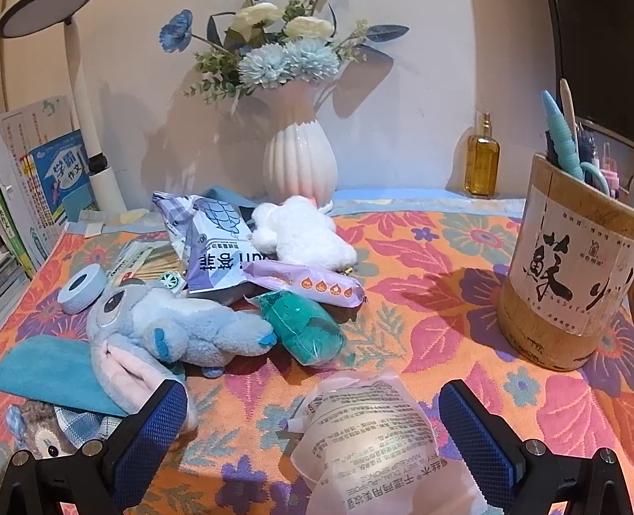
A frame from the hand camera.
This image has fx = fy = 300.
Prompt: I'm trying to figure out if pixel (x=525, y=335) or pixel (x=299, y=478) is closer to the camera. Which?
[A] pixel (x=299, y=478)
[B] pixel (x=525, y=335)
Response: [A] pixel (x=299, y=478)

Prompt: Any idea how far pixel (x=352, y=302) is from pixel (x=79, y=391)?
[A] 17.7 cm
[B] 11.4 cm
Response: [A] 17.7 cm

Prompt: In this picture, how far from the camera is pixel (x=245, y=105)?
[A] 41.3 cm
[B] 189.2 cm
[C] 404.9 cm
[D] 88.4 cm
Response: [A] 41.3 cm

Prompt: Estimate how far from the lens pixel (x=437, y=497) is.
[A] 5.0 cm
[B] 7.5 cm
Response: [B] 7.5 cm

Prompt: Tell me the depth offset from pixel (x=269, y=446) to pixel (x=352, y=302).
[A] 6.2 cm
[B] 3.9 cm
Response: [A] 6.2 cm

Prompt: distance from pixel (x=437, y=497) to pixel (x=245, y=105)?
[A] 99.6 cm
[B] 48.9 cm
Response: [B] 48.9 cm

